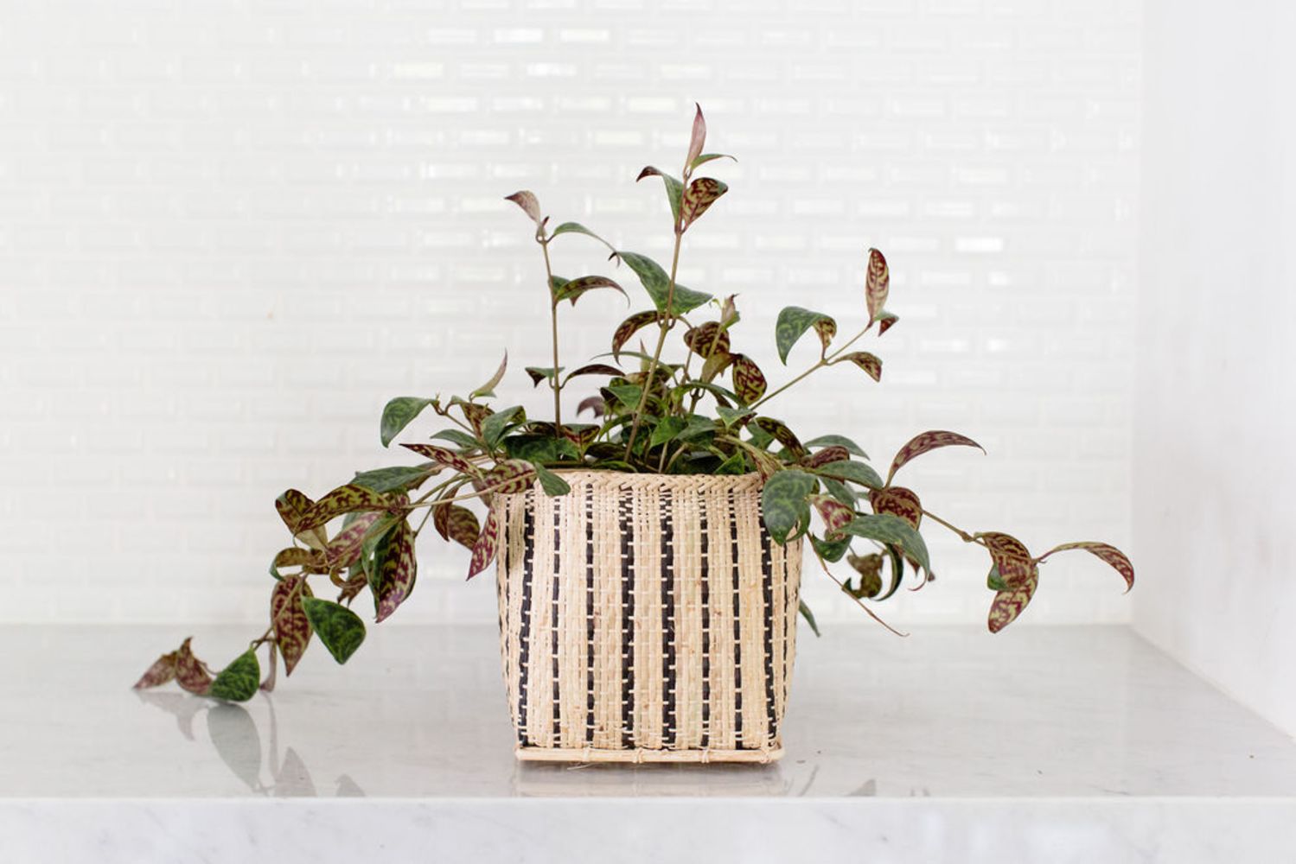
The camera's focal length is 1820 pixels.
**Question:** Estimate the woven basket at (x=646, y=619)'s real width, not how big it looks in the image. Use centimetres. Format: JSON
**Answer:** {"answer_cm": 19.1}

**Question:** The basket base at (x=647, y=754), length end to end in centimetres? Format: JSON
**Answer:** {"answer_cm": 15.6}

